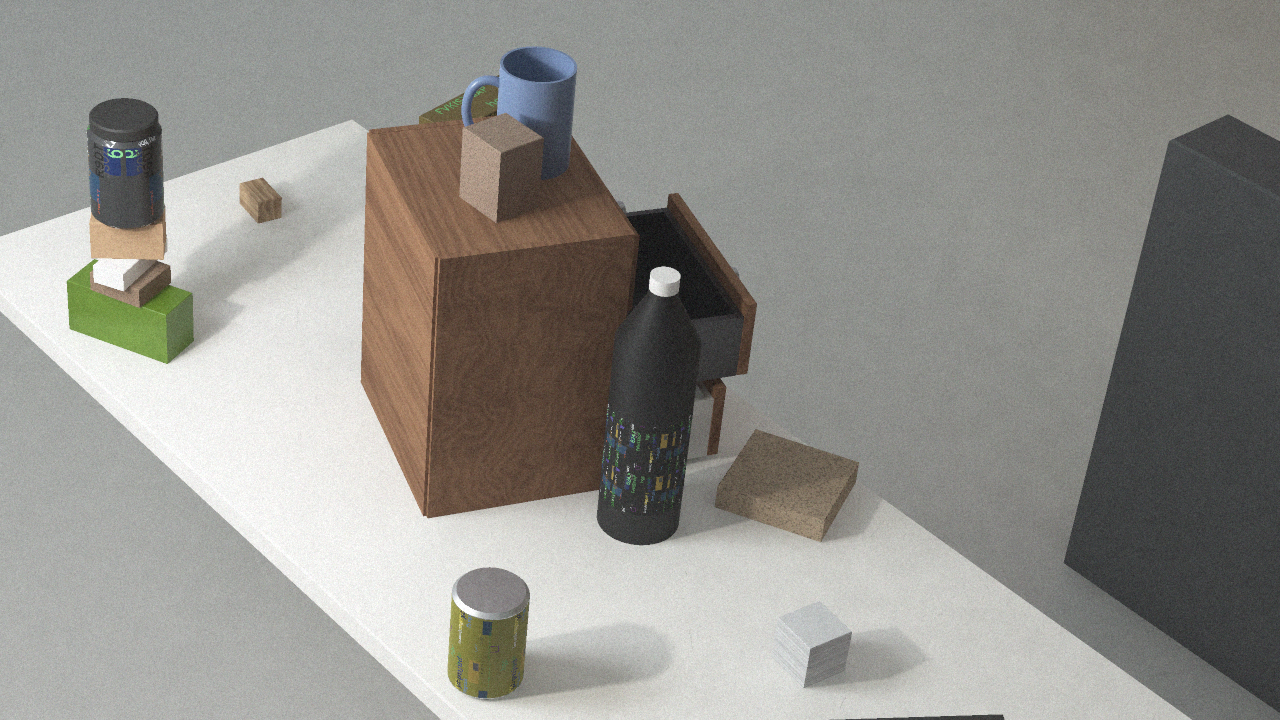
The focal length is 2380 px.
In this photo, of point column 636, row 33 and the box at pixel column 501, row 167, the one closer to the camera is the box at pixel column 501, row 167.
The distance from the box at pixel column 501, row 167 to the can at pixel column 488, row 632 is 0.5 m.
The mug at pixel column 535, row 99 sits 2.4 m from the camera.
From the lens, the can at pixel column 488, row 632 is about 2.2 m away.
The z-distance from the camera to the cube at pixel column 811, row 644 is 2.3 m.
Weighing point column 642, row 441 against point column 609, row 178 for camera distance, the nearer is point column 642, row 441.
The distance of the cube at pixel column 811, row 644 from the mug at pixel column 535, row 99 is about 0.6 m.
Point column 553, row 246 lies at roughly 2.4 m from the camera.
